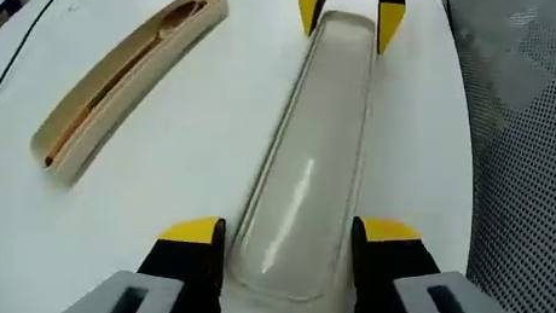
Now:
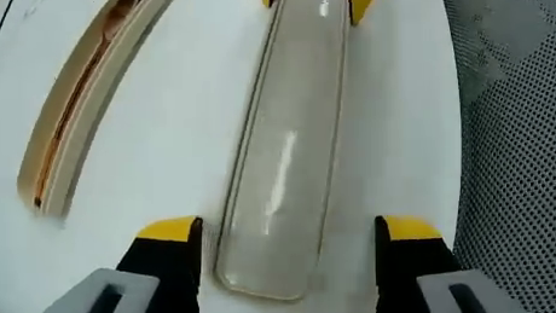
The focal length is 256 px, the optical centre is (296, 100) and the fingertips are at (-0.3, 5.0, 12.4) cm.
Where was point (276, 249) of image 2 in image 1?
[290, 256]
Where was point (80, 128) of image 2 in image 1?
[110, 111]
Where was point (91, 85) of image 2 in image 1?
[132, 74]
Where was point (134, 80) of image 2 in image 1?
[176, 80]
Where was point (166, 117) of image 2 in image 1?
[202, 116]
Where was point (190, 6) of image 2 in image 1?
[236, 30]
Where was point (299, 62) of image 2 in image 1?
[329, 85]
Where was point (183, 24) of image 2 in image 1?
[228, 43]
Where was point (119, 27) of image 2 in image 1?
[172, 30]
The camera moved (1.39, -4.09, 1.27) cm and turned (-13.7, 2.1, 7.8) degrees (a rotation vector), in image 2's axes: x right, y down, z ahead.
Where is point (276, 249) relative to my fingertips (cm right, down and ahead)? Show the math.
In image 1: (290, 256)
Lens distortion: too large to triangulate
Estimated depth ≈ 11.4 cm
Right of the camera ≈ -1.0 cm
Down from the camera ≈ 7.6 cm
Offset = (right, down, depth) - fingertips = (-1.0, 7.6, 11.4) - (-0.3, 5.0, 12.4) = (-0.7, 2.6, -1.0) cm
Would closing now pinch that exact spot? no
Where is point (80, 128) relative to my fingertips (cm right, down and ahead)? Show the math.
In image 1: (110, 111)
Lens distortion: too large to triangulate
Estimated depth ≈ 12.9 cm
Right of the camera ≈ -15.0 cm
Down from the camera ≈ 1.9 cm
Offset = (right, down, depth) - fingertips = (-15.0, 1.9, 12.9) - (-0.3, 5.0, 12.4) = (-14.7, -3.1, 0.5) cm
Would closing now pinch that exact spot? no
